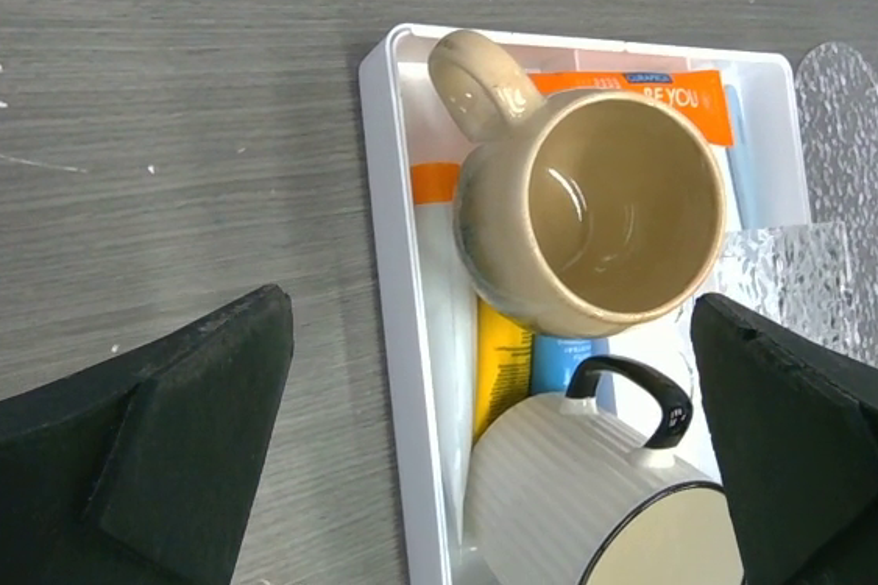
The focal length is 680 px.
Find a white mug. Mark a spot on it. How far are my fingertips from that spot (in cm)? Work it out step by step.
Where the fingertips would meet: pixel (489, 299), depth ≈ 14.9 cm
White mug: pixel (594, 514), depth ≈ 23.7 cm
Ahead = object depth - fingertip depth = 23.7 - 14.9 = 8.8 cm
Right of the fingertips ≈ 3.6 cm
Down from the fingertips ≈ 8.7 cm
Straight-line distance = √(ahead² + right² + down²) = √(8.8² + 3.6² + 8.7²) = 12.9 cm
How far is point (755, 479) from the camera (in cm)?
11.0
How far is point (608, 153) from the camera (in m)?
0.27
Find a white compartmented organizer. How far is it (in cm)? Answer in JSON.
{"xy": [410, 134], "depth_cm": 31.8}
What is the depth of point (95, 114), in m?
0.27
